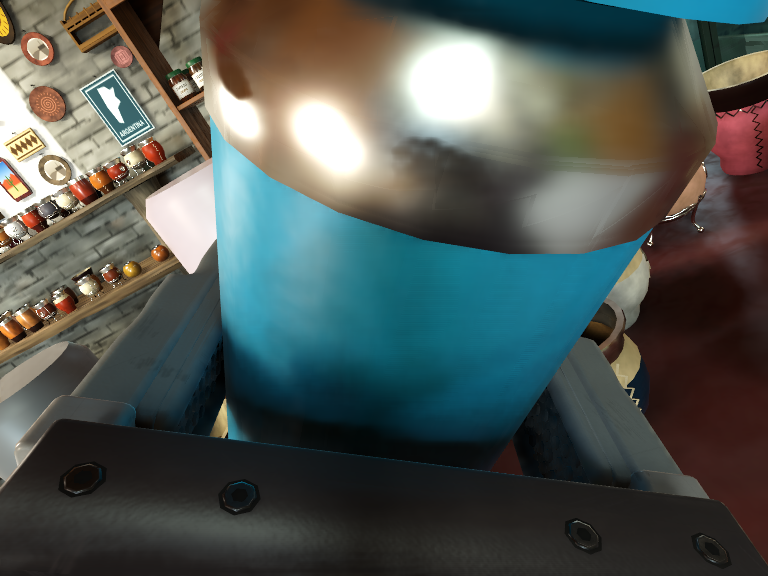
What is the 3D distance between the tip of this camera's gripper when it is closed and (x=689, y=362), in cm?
41.7

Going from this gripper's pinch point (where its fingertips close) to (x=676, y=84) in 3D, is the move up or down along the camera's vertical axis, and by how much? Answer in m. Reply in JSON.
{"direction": "up", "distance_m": 0.027}

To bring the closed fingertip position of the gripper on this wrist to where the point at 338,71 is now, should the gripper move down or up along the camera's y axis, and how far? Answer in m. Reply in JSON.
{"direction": "up", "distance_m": 0.025}

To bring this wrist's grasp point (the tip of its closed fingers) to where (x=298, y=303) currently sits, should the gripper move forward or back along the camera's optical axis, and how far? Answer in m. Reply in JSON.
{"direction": "back", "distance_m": 0.082}

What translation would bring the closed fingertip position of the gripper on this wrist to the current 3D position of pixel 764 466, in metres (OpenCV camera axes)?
(0.275, 0.126, 0.195)

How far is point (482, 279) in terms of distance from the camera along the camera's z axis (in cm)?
6.1

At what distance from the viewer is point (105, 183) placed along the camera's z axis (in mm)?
2372

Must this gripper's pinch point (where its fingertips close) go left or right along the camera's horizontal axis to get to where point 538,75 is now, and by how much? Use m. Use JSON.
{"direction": "right", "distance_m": 0.017}

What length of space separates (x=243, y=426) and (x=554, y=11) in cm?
9.8

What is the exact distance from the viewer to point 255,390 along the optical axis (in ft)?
0.313

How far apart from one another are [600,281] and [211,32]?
0.204 ft

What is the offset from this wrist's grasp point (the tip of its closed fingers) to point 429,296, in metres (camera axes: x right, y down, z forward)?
(0.007, -0.001, -0.090)

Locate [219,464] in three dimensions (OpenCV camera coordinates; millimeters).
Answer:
(-21, 22, 61)

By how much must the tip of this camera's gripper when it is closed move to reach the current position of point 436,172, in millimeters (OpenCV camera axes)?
(7, -15, -102)

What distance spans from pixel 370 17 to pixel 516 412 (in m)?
0.072

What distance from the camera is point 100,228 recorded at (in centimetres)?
276.1

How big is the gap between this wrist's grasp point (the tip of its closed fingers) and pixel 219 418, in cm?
42.8

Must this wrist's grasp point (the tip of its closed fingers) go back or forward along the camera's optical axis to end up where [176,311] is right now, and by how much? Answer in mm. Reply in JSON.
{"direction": "back", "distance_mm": 51}

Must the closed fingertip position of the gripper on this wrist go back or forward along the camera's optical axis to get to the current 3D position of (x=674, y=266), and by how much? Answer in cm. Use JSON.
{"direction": "forward", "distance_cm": 41.4}

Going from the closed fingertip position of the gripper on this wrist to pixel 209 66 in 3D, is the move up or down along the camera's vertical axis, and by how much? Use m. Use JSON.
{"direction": "up", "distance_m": 0.032}
